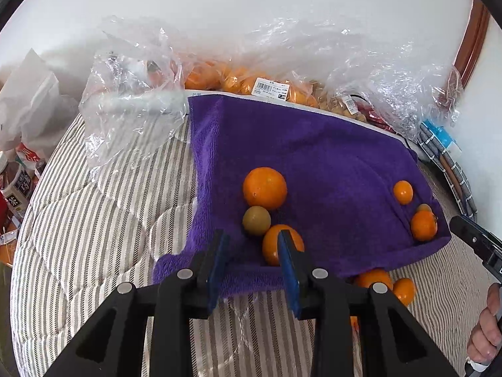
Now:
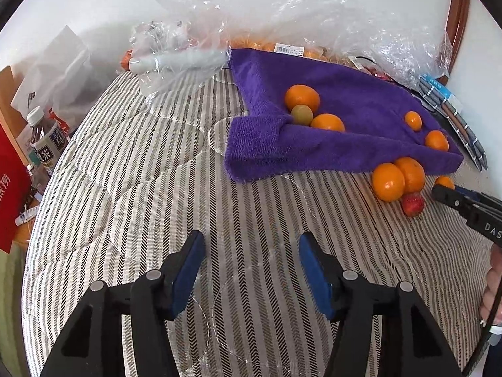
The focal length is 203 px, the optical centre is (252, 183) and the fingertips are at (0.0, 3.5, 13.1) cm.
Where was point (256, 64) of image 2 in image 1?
[215, 128]
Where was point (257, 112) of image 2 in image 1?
[193, 239]
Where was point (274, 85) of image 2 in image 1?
[237, 159]
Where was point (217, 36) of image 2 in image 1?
[175, 83]
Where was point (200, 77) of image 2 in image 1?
[156, 133]
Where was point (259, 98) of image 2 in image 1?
[202, 206]
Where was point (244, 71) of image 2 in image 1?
[202, 134]
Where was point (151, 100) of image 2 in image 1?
[98, 170]
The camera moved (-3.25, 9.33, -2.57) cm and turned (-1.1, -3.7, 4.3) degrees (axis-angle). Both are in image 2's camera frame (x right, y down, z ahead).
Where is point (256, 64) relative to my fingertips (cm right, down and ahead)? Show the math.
In image 1: (215, 128)
Lens distortion: too large to triangulate
Estimated depth ≈ 22.4 cm
Right of the camera ≈ 0.5 cm
Down from the camera ≈ -14.9 cm
From the fingertips = (right, down, depth) - fingertips = (0.5, -14.9, 22.4) - (0.0, 3.5, 13.1) = (0.5, -18.4, 9.3) cm
Between the fingers? no
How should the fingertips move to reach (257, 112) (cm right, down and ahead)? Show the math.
In image 1: (193, 239)
Lens distortion: small
Corrected for the turn = (193, 239) rotated by (1.1, 3.7, -4.3) degrees = (211, 238)
Disparity in y = 238 - 112 = 126 px
Pixels from centre = 238 - 183 = 55 px
Depth = (focal length * move down - pixels from centre * move ahead) / disparity = (203 * 9.33 - 55 * (-2.57)) / 126 = (1893.99 - (-141.35)) / 126 = 2035.34 / 126 = 16.2 cm
Right of the camera ≈ 0.5 cm
Down from the camera ≈ -5.9 cm
From the fingertips = (right, down, depth) - fingertips = (0.5, -5.9, 16.2) - (0.0, 3.5, 13.1) = (0.5, -9.4, 3.1) cm
Between the fingers? no
